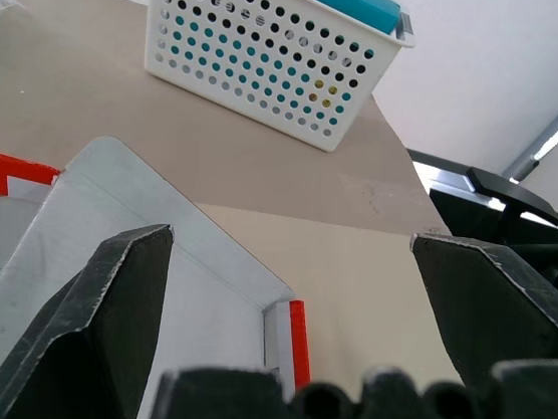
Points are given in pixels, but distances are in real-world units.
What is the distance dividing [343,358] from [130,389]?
16.2 centimetres

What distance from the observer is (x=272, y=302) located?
0.224 metres

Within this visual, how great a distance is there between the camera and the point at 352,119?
39.9 cm

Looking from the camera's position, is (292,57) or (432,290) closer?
(432,290)

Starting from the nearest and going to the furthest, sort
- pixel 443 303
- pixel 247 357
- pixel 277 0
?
pixel 443 303 → pixel 247 357 → pixel 277 0

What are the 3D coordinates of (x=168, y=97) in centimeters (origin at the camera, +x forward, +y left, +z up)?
(38.4, 10.8, 10.8)

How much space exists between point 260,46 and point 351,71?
3.46 inches

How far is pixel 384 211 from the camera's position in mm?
371

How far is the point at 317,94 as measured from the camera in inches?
15.29

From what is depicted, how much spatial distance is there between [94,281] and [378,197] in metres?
0.349

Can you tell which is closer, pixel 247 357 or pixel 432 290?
pixel 432 290

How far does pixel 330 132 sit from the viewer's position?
0.414 m

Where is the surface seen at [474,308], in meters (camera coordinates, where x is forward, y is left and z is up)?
(0.077, -0.038, -0.019)

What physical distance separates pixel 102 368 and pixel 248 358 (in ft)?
0.483

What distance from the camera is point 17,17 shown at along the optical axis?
0.387 m

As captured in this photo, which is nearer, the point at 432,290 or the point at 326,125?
the point at 432,290

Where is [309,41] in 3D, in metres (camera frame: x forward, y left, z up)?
(0.362, -0.028, 0.152)

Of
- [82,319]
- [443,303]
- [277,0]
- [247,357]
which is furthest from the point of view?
[277,0]

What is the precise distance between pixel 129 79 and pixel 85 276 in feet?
1.197

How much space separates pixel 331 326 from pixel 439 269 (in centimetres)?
14.1

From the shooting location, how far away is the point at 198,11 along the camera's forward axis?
36.6 cm

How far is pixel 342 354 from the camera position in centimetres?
21.1

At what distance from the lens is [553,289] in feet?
0.216
